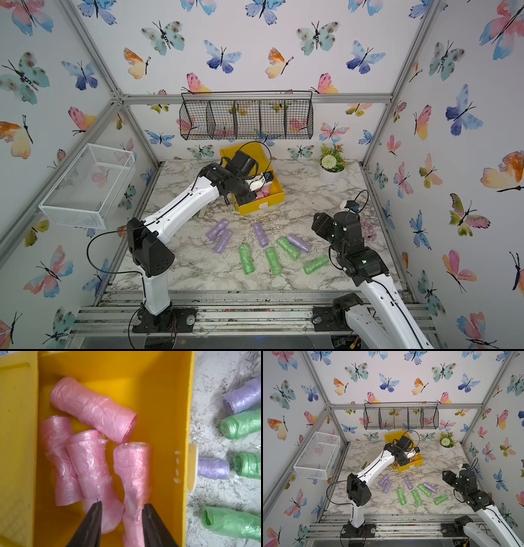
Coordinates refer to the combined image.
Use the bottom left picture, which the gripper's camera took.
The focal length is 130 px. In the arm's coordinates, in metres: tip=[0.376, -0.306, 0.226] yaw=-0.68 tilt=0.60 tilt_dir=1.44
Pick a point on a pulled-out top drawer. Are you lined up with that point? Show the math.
Pulled-out top drawer: pixel (189, 381)
Spot straight below the gripper: (128, 496)
Gap right in the picture: about 0.049 m
Gap up in the picture: about 0.083 m
Picture right, in the arm's axes = (cos(yaw), sin(yaw)) = (cos(-0.68), sin(-0.68)) = (0.778, -0.629)
Picture up, in the arm's axes = (-sin(yaw), cos(yaw)) = (0.629, 0.778)
Move = gap right * picture right + gap up * picture up = 0.049 * (0.778, -0.629) + 0.083 * (0.629, 0.778) = (0.090, 0.034) m
Goal = tip + move = (0.376, -0.306) + (0.090, 0.034) = (0.466, -0.272) m
Distance to move = sqrt(0.090^2 + 0.034^2) = 0.096 m
Lined up (within 0.02 m)? 0.096 >= 0.02, so no
